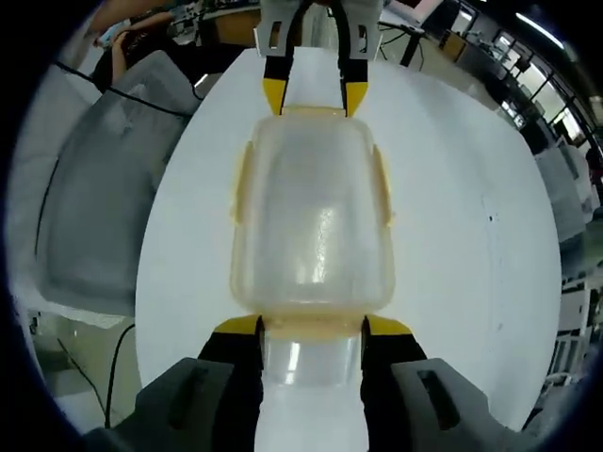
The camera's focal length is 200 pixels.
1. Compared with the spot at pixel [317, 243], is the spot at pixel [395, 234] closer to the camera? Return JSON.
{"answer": false}
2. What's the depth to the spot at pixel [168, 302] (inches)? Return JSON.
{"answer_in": 7.9}
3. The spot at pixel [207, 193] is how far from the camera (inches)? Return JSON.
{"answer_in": 9.8}
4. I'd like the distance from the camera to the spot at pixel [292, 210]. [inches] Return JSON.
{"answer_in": 7.6}
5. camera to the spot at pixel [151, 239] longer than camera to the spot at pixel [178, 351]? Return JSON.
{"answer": true}
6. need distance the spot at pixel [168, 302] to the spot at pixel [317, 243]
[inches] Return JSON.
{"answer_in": 8.3}
